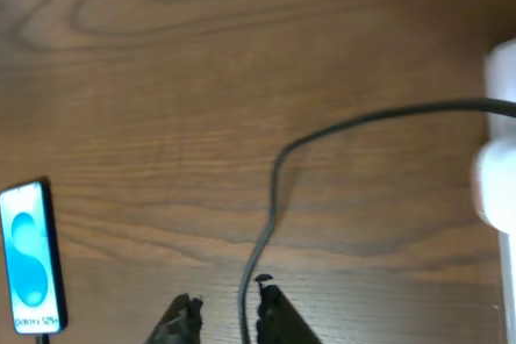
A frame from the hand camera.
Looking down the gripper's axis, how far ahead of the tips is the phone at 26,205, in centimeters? about 28.1 cm
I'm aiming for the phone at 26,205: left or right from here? left
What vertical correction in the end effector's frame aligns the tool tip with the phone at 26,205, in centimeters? down 11.5 cm
